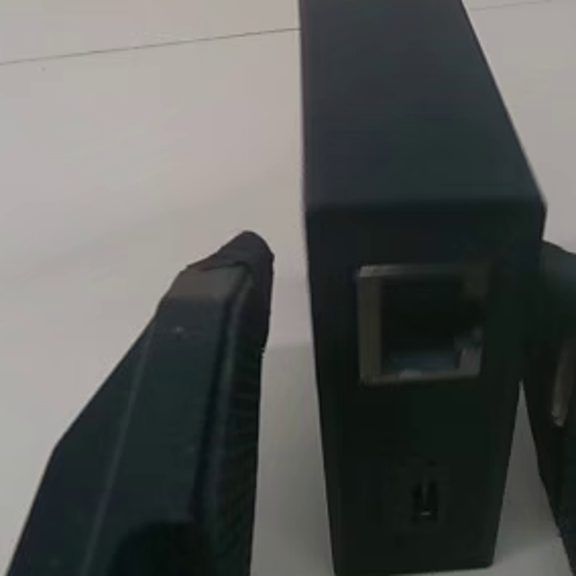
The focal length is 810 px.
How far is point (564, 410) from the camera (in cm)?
8.4
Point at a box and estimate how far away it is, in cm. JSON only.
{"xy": [418, 257], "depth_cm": 7.3}
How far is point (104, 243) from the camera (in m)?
0.16
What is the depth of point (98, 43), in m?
0.24
